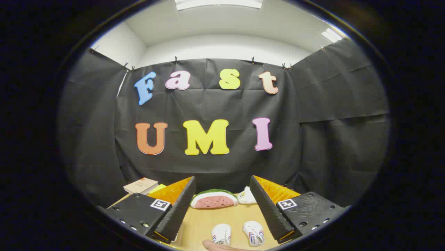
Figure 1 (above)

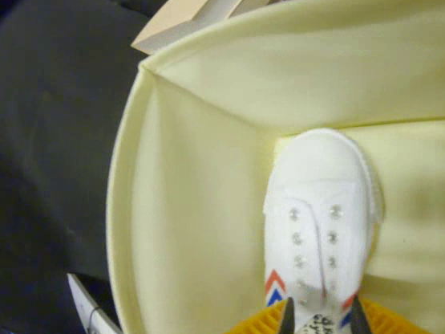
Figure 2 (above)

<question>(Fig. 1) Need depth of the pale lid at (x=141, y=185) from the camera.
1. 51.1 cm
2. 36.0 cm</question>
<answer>1.</answer>
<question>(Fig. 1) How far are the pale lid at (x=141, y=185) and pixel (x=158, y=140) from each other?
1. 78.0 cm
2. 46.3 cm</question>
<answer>2.</answer>
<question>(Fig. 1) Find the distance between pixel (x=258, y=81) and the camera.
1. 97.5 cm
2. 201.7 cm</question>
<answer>1.</answer>
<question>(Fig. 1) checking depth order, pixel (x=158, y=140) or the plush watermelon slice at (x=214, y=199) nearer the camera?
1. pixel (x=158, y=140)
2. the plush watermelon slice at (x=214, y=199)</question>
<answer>2.</answer>
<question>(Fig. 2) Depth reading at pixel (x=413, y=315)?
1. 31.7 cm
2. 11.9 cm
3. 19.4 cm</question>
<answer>2.</answer>
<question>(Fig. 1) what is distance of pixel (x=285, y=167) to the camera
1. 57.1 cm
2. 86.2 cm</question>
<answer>2.</answer>
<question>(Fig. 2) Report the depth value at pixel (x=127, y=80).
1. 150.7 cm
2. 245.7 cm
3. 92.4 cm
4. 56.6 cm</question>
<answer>4.</answer>
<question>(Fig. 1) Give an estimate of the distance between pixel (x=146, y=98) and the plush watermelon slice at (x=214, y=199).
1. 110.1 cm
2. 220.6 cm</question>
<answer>1.</answer>
